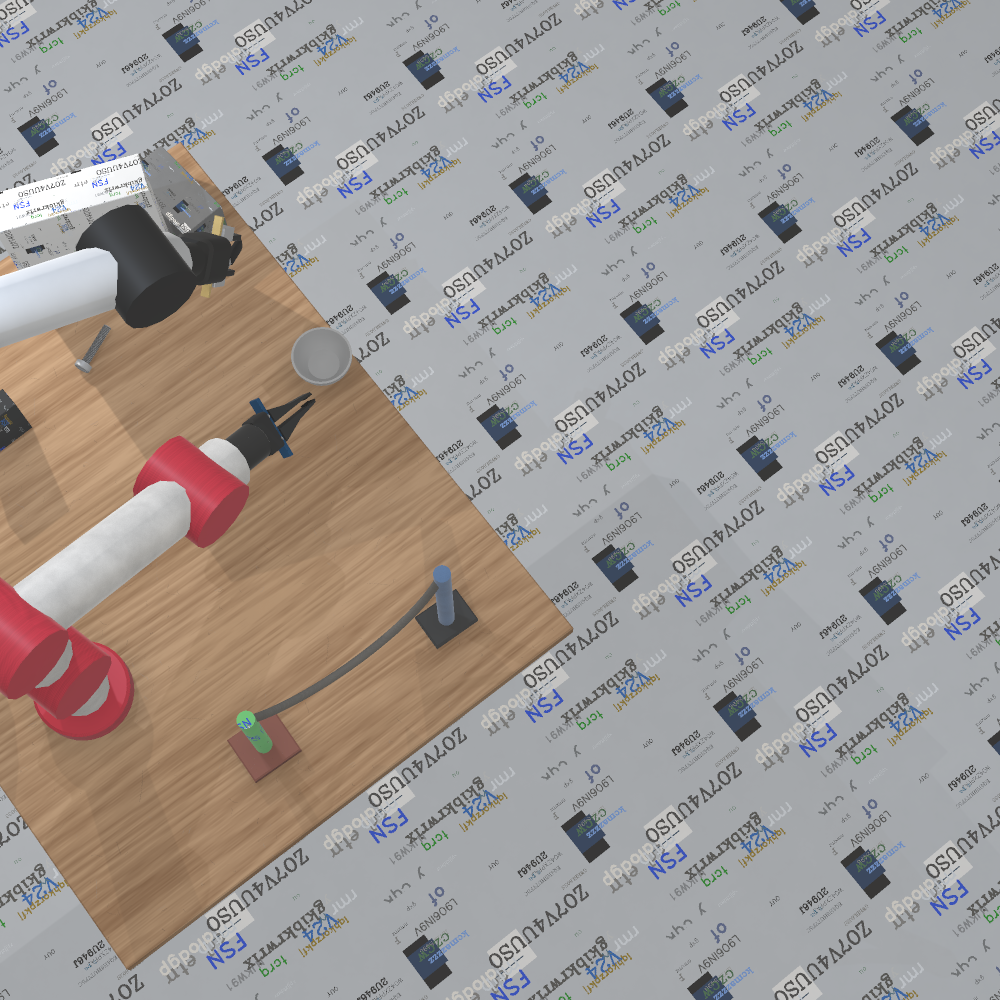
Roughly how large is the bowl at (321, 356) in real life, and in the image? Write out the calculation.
Physical size ≈ 8.3 cm
Endpoints: (291, 356), (351, 356)
Size in pixels = 351 - 291 = 60 px
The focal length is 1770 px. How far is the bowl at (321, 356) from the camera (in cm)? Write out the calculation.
Distance from the camera = focal length · physical size / size in pixels = 1770 · 8.3 / 60 = 244.9 cm
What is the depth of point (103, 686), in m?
2.280
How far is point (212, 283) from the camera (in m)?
2.215
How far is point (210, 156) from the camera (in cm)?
361.9
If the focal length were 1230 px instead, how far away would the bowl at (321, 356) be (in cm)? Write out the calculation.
Distance from the camera = focal length · physical size / size in pixels = 1230 · 8.3 / 60 = 170.2 cm
